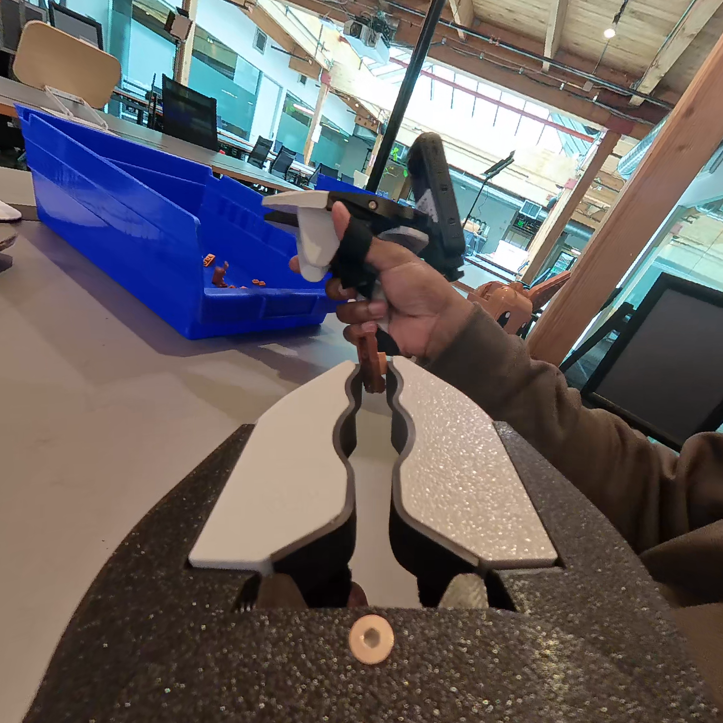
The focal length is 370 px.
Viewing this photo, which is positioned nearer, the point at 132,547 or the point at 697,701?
the point at 697,701

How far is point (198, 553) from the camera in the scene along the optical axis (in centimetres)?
6.3

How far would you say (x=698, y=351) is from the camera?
720 mm

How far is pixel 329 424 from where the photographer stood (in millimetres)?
94

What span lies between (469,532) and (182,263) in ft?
0.974

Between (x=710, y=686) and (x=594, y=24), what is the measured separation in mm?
6105

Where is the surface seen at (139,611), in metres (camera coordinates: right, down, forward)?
(-0.034, 0.039, 0.055)

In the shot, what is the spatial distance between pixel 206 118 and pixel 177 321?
343.1cm

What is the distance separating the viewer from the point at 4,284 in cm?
29.6

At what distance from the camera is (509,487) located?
74mm

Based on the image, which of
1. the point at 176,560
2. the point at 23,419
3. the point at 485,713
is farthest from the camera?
the point at 23,419

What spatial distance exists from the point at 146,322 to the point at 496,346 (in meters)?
0.302

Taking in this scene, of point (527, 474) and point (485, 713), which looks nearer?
point (485, 713)

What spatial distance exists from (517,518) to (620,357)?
936 mm

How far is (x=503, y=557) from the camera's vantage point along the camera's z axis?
0.060 m

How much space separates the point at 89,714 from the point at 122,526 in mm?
144

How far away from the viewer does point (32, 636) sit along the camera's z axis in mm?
121

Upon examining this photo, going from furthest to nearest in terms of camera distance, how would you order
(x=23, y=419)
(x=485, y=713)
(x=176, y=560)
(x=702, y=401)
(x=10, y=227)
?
(x=702, y=401) > (x=10, y=227) > (x=23, y=419) > (x=176, y=560) > (x=485, y=713)

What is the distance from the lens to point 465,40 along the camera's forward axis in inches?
209.78

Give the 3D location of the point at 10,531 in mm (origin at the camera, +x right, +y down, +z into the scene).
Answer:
(-140, 69, 147)

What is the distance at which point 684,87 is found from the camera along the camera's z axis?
430.1 centimetres

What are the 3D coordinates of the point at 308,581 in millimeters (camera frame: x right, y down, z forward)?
(-10, 44, 69)

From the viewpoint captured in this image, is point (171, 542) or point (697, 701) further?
point (171, 542)
